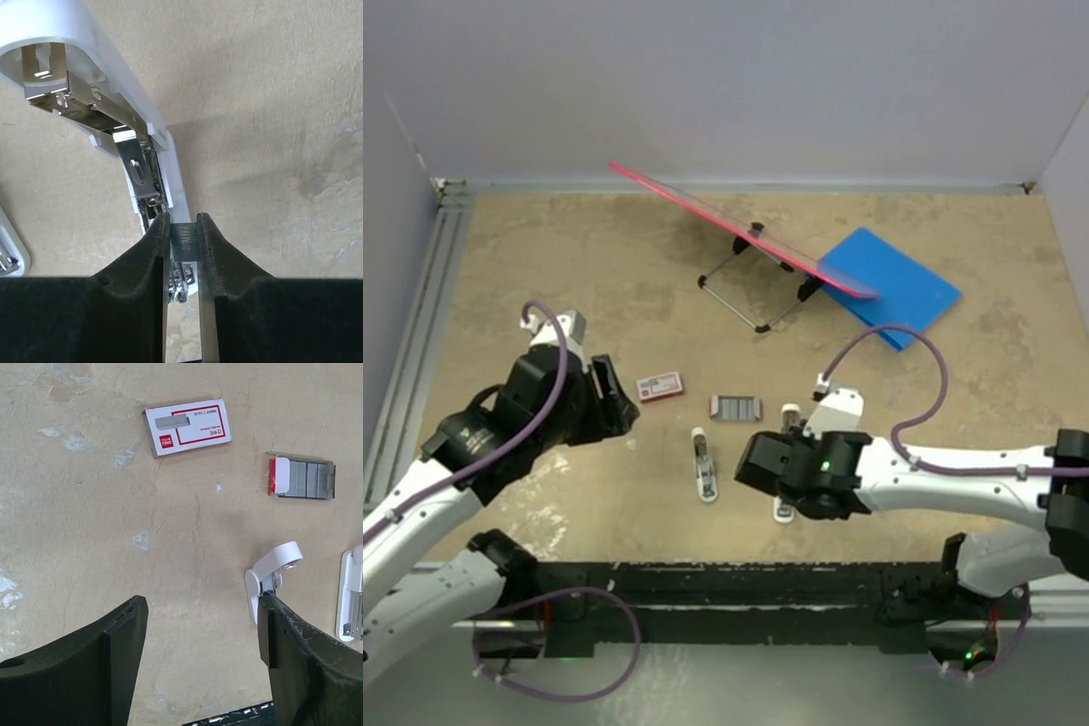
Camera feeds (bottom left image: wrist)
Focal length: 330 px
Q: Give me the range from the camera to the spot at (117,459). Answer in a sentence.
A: From where the picture was taken, the spot at (117,459) is about 27.3 centimetres away.
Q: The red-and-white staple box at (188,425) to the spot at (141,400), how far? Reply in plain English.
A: Straight-line distance, the red-and-white staple box at (188,425) to the spot at (141,400): 4.4 centimetres.
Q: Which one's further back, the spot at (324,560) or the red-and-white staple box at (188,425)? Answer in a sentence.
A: Seen from the camera, of the spot at (324,560) and the red-and-white staple box at (188,425) the further one is the spot at (324,560).
